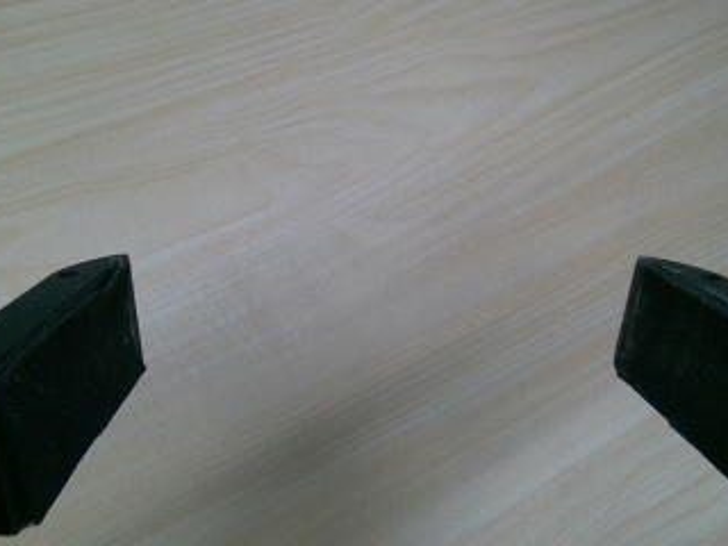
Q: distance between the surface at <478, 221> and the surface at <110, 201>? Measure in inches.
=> 5.4 inches
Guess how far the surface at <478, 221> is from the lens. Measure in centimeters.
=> 19.0 centimeters
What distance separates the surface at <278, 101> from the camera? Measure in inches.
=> 7.9 inches
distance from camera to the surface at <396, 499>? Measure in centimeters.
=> 15.1 centimeters
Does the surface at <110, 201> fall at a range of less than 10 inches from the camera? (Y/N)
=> Y
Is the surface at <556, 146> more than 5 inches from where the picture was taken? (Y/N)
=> Y
